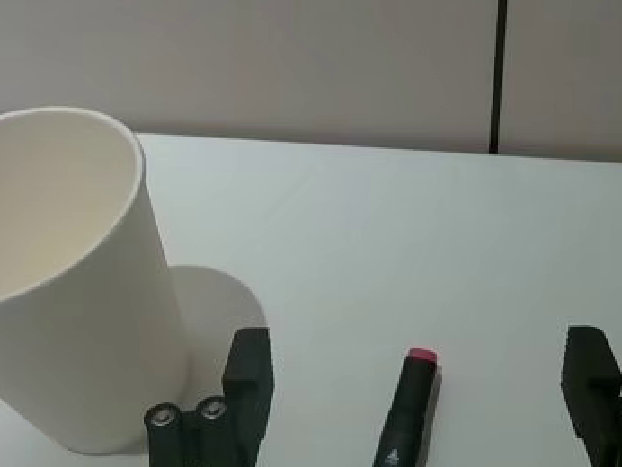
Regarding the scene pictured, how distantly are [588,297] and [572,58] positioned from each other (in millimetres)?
114

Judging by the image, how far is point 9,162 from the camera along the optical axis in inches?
10.25

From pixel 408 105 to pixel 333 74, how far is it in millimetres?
43

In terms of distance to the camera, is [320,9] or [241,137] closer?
[320,9]

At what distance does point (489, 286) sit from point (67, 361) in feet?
0.593

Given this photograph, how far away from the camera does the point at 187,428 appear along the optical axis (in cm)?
15.2

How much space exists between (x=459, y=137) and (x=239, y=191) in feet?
0.399

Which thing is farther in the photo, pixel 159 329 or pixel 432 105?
pixel 432 105

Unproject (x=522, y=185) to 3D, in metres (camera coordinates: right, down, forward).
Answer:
(0.109, -0.025, 0.356)

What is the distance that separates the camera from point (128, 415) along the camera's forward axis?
0.270 m

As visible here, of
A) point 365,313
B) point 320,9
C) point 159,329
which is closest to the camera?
point 159,329

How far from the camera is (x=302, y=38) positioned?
0.355 meters

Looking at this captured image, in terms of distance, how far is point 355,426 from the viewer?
0.922ft

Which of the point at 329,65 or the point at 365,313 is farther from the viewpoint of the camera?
the point at 329,65

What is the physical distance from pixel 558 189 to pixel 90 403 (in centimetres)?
23.8

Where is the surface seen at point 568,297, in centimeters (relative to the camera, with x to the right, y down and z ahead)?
(11.5, 2.9, 30.8)

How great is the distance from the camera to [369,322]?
313 millimetres

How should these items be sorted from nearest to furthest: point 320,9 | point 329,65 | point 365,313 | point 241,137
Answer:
point 365,313 < point 320,9 < point 329,65 < point 241,137

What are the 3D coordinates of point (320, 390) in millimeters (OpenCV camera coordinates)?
(5, 64, 293)

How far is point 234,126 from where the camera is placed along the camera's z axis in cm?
41.2

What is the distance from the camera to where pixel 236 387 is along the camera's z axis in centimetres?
15.9

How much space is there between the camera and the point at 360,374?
0.296 metres

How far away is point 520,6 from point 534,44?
0.85 inches
